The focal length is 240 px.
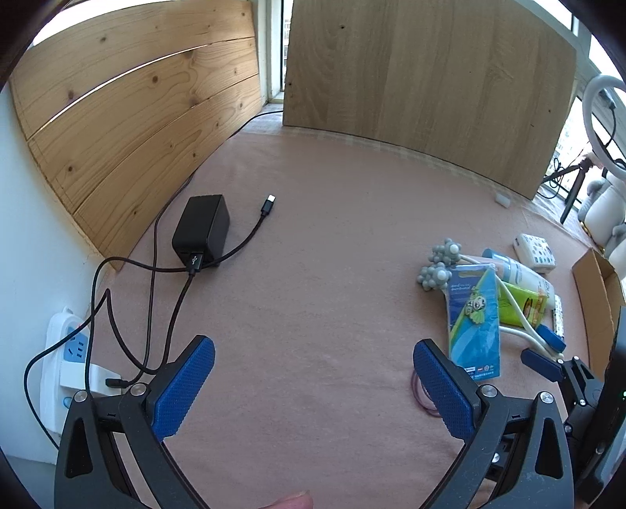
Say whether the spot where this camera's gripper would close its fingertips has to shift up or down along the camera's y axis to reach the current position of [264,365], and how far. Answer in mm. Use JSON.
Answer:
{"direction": "down", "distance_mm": 49}

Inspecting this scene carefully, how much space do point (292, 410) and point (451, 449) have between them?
152 mm

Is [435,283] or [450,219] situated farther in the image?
[450,219]

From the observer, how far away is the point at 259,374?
185 millimetres

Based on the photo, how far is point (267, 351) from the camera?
0.197 metres

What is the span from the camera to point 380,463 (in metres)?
0.144

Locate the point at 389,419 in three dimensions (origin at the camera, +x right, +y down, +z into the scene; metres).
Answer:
(0.063, 0.128, 0.166)

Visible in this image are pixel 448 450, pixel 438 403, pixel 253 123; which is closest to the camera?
pixel 438 403

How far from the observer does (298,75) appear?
0.352m

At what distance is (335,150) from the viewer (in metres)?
0.379

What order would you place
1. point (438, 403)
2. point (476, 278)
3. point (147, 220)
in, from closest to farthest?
point (438, 403) → point (476, 278) → point (147, 220)

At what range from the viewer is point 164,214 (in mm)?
281

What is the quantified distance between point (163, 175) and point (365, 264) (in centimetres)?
28.7

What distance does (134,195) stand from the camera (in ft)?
0.741

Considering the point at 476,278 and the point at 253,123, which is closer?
the point at 476,278

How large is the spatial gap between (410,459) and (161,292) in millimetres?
288

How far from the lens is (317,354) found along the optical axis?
0.198 meters

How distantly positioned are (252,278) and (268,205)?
0.318 feet

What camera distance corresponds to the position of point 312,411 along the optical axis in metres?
0.170

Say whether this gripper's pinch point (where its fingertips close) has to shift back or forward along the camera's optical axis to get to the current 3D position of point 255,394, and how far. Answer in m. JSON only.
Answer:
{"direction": "forward", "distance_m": 0.044}

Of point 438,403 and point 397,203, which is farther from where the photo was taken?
point 397,203

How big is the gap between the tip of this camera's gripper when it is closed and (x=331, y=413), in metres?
0.094

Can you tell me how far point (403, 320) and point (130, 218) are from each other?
328 millimetres

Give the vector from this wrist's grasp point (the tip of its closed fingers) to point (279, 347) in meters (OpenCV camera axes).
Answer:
(-0.029, 0.036, 0.069)

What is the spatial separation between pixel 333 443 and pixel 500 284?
0.224 metres

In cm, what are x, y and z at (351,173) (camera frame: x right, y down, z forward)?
(5.7, -13.8, 34.1)

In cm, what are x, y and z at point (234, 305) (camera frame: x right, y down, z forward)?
(-7.4, 3.7, 21.9)
